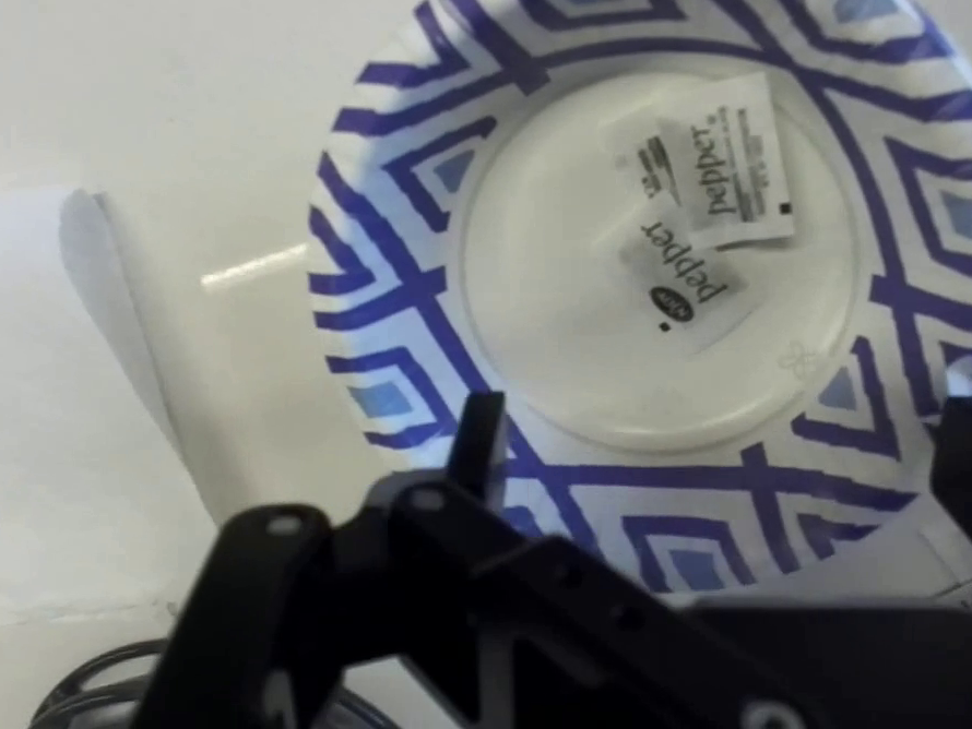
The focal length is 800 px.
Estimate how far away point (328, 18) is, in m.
0.190
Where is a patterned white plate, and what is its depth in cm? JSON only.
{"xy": [715, 463], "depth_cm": 20.9}
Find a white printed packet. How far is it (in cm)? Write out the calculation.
Location: (680, 277)
Edge pixels: (623, 220), (727, 333)
Size in pixels = √((727 - 623)² + (333 - 220)²) = 154 px
Physical size ≈ 3.9 cm
Depth = focal length · physical size / size in pixels = 800 · 3.9 / 154 = 20.3 cm
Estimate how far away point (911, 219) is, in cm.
17.1
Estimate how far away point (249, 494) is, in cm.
24.5
